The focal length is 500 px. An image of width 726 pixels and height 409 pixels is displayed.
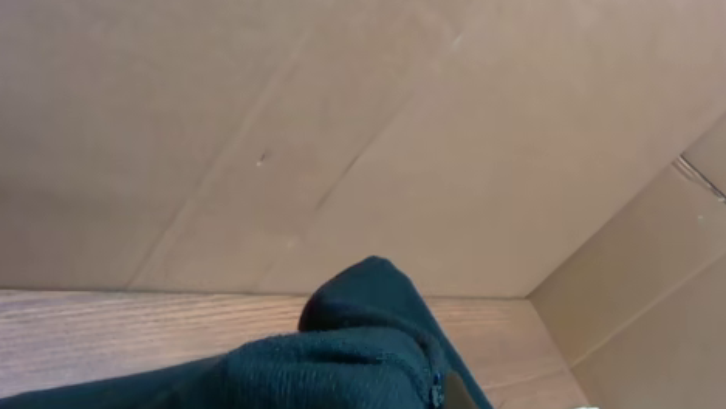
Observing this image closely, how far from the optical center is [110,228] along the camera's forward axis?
1.561ft

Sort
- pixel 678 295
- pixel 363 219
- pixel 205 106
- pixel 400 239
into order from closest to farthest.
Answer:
pixel 205 106 → pixel 363 219 → pixel 400 239 → pixel 678 295

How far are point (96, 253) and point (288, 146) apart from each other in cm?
20.5

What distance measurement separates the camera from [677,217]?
86.6 centimetres

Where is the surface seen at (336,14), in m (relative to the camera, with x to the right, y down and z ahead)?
(-0.019, -0.146, 0.394)

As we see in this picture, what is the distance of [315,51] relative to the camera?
1.349ft

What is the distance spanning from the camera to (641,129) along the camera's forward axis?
72.3 centimetres

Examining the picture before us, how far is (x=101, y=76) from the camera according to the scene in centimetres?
36.4

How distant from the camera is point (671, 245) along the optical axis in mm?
867

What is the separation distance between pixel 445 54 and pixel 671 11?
301mm

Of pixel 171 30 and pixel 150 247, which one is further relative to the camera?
pixel 150 247

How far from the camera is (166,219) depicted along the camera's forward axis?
49.4 cm

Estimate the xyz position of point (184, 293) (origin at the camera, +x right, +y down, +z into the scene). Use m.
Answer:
(-0.200, 0.101, 0.591)

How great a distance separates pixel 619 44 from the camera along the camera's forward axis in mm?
556

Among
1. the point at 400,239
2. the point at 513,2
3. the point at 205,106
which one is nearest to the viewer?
the point at 205,106

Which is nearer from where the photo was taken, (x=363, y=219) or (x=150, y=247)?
(x=150, y=247)

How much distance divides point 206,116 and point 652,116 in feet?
2.057

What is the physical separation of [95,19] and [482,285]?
759 mm

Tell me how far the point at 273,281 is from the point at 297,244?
7.3 cm

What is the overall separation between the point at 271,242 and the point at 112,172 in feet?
0.644

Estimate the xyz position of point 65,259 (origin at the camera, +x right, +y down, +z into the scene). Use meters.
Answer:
(-0.269, 0.050, 0.484)

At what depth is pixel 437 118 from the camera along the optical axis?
1.744ft

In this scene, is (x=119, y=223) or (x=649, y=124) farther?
(x=649, y=124)
